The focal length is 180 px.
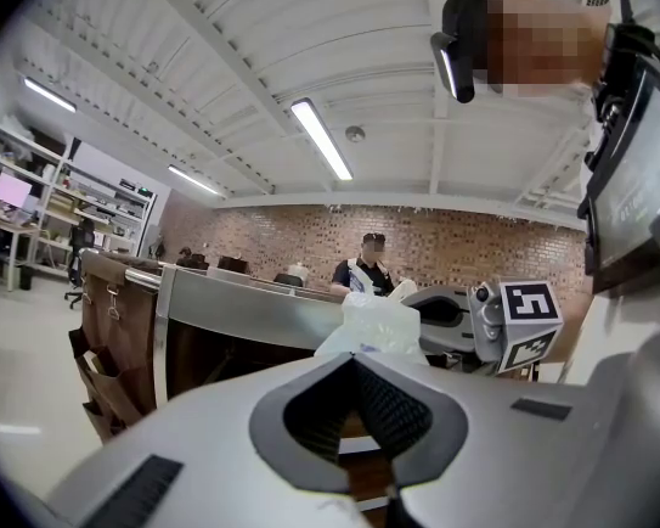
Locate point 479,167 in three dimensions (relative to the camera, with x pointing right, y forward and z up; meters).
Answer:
(1.786, 1.660, 1.185)

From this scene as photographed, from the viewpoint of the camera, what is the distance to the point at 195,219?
4.16 m

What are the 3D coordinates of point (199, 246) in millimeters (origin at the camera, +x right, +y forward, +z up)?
(-3162, 3991, 425)

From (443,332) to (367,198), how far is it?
2.75m

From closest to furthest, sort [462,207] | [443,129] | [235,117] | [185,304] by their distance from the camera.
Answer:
1. [185,304]
2. [443,129]
3. [235,117]
4. [462,207]

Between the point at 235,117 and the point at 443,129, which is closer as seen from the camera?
the point at 443,129

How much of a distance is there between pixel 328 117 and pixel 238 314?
2.20 meters

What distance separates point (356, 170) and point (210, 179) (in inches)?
124.61

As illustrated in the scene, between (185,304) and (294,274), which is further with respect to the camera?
(294,274)

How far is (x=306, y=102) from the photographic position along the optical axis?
1.18m

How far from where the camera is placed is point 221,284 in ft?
0.81

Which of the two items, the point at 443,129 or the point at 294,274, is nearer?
the point at 443,129

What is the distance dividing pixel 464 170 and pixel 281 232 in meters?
2.90

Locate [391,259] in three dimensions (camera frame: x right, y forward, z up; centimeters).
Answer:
(83.4, 238.1, 5.8)

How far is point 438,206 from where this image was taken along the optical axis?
2246 millimetres

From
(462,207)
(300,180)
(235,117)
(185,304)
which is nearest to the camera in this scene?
(185,304)

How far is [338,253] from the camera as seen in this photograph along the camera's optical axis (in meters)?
2.65

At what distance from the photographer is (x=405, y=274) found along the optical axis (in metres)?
2.28

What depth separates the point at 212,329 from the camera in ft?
0.79

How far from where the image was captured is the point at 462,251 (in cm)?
205.7

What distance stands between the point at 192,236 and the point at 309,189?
10.986 feet

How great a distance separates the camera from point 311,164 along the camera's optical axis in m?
2.38

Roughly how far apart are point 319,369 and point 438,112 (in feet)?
6.40
